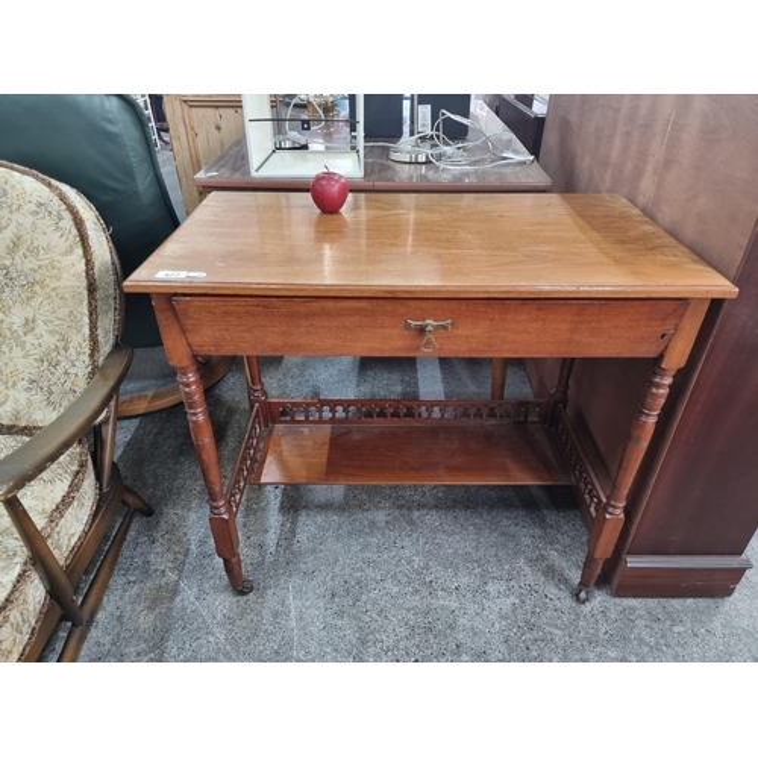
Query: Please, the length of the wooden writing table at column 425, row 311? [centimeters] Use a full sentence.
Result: At its longest, the wooden writing table at column 425, row 311 measures roughly 83.8 centimeters.
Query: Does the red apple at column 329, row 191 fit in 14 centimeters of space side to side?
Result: yes
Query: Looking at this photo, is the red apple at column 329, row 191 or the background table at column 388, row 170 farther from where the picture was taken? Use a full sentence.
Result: Of the red apple at column 329, row 191 and the background table at column 388, row 170, the more remote from the camera is the background table.
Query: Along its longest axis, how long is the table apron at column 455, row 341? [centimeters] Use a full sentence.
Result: Physically, the table apron at column 455, row 341 is about 69.1 centimeters in length.
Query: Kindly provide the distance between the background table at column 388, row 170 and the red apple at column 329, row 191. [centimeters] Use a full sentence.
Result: The red apple at column 329, row 191 lies at a distance from the background table at column 388, row 170 of about 43.7 centimeters.
